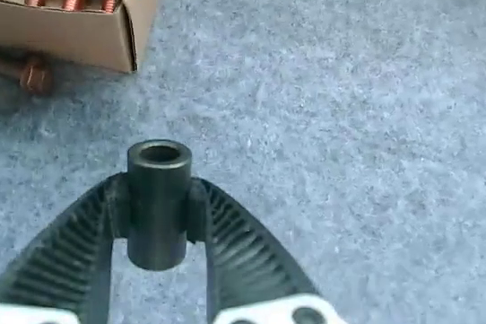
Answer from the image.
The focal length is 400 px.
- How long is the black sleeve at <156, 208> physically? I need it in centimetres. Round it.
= 4
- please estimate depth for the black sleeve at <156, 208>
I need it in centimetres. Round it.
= 12
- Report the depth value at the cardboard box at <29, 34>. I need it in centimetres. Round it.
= 17
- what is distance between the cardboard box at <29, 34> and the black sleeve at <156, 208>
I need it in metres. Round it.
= 0.10
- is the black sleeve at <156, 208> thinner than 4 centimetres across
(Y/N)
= Y
